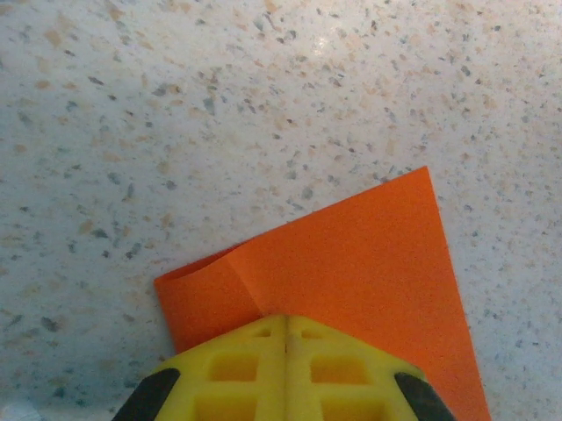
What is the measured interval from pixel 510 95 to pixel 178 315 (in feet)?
0.498

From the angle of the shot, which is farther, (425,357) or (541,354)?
(541,354)

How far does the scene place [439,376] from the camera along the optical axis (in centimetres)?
12.3

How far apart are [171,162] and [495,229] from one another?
126 mm

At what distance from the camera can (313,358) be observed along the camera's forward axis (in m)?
0.070

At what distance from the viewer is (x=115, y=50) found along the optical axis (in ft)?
0.254

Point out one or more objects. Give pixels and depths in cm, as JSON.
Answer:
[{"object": "sheet", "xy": [369, 263], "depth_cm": 10.9}]

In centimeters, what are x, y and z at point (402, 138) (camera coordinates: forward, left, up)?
(11.4, -4.1, 2.4)

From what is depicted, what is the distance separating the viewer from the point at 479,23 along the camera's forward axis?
0.431ft

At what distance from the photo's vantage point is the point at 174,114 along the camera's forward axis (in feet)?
0.272

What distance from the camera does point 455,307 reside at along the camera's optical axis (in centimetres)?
12.6

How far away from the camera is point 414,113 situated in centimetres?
11.7

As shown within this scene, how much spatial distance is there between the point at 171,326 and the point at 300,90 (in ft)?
0.235

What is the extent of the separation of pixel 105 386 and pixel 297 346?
4.5 centimetres

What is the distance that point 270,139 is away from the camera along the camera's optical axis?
3.70 inches

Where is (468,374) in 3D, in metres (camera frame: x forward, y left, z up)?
(0.129, -0.072, -0.063)

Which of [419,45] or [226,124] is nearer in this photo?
[226,124]

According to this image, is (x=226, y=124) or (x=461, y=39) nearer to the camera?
(x=226, y=124)
